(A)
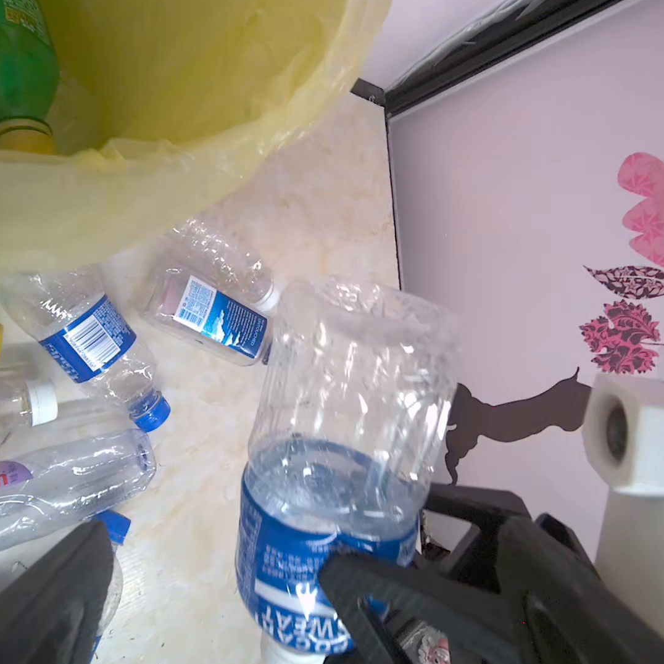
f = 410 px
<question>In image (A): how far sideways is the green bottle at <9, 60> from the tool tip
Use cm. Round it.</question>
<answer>left by 16cm</answer>
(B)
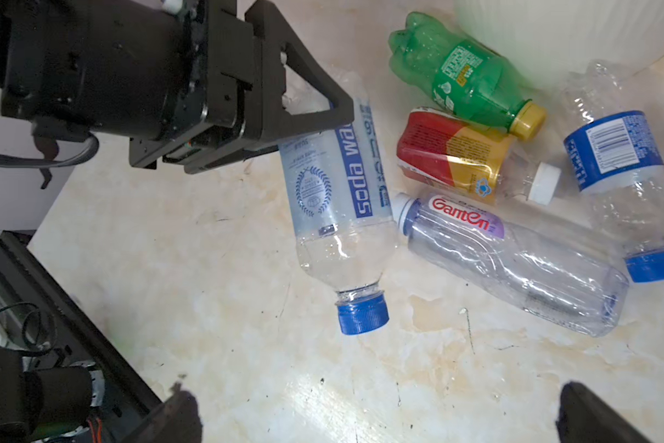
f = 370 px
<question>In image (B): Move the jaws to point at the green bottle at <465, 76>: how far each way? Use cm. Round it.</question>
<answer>right by 8cm, up by 3cm</answer>
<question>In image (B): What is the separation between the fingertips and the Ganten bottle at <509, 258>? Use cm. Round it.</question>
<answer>20cm</answer>
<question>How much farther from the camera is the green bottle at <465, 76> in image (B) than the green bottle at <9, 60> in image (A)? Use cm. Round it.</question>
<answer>8cm</answer>
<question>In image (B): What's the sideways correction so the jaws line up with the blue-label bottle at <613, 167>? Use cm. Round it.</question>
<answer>right by 17cm</answer>
